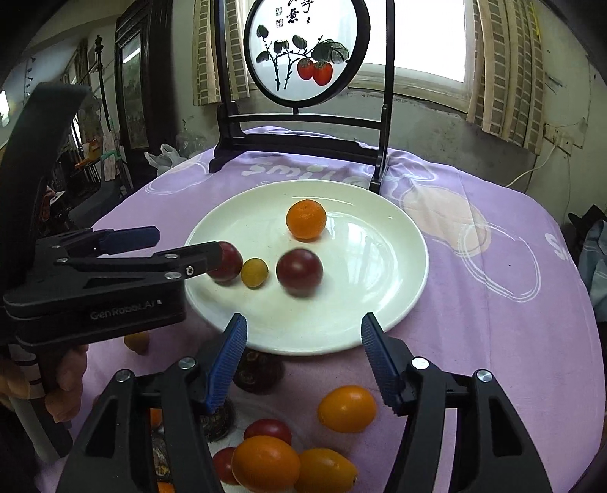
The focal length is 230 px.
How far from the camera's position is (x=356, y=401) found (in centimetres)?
12.6

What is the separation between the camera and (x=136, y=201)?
366mm

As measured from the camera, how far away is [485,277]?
21.7 cm

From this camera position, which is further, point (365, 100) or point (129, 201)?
point (365, 100)

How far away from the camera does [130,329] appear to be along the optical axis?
0.07 meters

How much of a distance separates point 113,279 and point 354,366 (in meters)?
0.17

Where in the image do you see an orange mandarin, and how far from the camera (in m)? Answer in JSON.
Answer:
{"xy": [305, 219], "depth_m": 0.252}

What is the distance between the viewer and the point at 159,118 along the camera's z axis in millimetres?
1068

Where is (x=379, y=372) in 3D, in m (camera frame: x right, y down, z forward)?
(0.029, 0.043, 0.078)

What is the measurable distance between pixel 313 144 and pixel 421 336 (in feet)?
1.25

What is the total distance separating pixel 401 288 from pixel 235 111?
19.85 inches

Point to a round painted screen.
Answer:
(307, 53)

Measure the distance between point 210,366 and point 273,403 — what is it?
0.349 ft

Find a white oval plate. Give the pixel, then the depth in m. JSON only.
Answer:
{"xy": [398, 303], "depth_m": 0.183}

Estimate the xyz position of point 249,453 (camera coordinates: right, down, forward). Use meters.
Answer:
(-0.027, 0.096, 0.083)

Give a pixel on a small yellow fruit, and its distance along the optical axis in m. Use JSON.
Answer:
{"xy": [254, 272], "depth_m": 0.213}

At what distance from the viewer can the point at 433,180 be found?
14.96 inches

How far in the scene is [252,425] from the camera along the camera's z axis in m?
0.12

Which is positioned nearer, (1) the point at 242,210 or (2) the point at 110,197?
(1) the point at 242,210

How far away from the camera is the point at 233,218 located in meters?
0.29

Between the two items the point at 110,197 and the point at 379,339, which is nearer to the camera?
the point at 379,339
